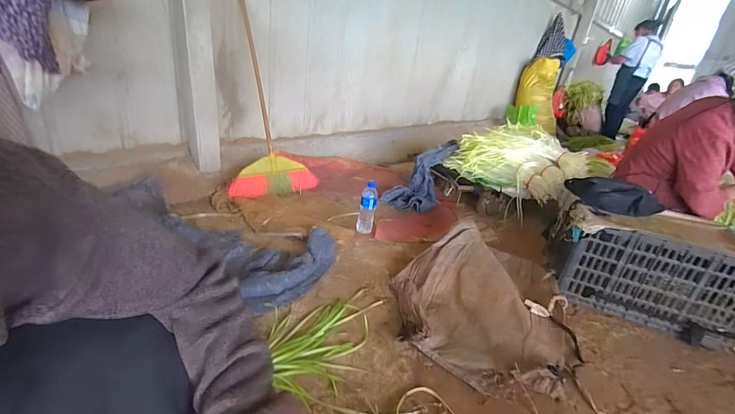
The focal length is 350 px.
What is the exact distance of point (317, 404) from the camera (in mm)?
716

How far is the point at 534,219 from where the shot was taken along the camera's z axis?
162.5 cm

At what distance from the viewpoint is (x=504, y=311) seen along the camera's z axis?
1034 mm

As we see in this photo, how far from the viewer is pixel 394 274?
1.18 meters

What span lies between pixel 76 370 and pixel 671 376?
127.6 cm

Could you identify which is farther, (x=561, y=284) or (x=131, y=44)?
(x=131, y=44)

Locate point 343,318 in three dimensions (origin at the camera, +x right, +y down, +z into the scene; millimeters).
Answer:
(-67, 307, 951)

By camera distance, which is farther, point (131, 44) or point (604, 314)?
point (131, 44)

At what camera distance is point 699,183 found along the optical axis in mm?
1302

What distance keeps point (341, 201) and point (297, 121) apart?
2.293ft

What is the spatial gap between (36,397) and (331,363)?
2.177ft

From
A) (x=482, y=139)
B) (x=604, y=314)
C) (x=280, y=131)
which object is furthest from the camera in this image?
(x=280, y=131)

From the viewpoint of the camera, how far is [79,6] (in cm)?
100.7

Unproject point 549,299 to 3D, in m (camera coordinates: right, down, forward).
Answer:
(0.582, 0.295, 1.107)

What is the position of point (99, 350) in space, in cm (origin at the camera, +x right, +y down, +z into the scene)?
(-17.2, 9.2, 22.2)

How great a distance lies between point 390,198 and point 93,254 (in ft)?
5.21

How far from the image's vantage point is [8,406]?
20.8 centimetres

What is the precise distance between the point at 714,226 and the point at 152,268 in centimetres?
168.3

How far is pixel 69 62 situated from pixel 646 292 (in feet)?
6.62

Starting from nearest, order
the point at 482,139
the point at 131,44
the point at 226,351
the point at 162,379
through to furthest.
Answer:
the point at 162,379, the point at 226,351, the point at 131,44, the point at 482,139

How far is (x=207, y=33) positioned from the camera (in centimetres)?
137.1

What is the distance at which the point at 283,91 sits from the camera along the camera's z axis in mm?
1930

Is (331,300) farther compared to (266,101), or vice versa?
(266,101)
